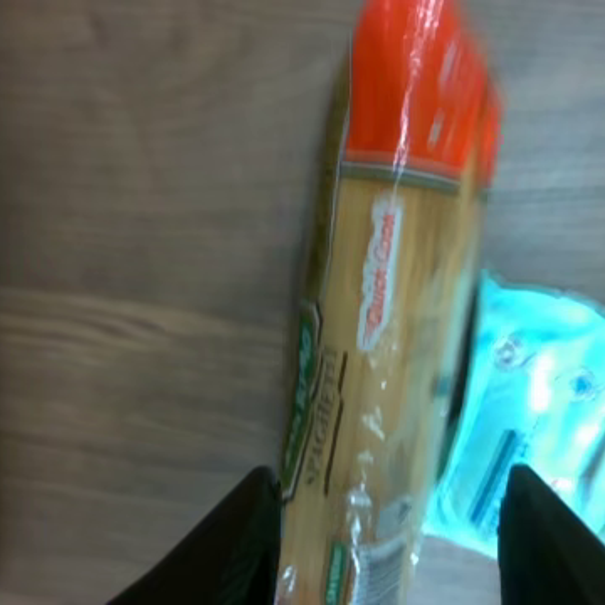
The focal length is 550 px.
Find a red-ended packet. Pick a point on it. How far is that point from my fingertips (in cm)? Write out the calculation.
Where the fingertips would meet: at (376, 497), depth ≈ 9.5 cm
Red-ended packet: at (410, 143), depth ≈ 17.6 cm
Ahead = object depth - fingertip depth = 17.6 - 9.5 = 8.1 cm
Right of the fingertips ≈ 1.0 cm
Down from the fingertips ≈ -8.6 cm
Distance = sqrt(ahead^2 + right^2 + down^2) = sqrt(8.1^2 + 1.0^2 + (-8.6)^2) = 11.9 cm
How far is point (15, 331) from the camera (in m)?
0.258
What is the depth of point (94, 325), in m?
0.255
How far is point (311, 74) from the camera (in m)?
0.231
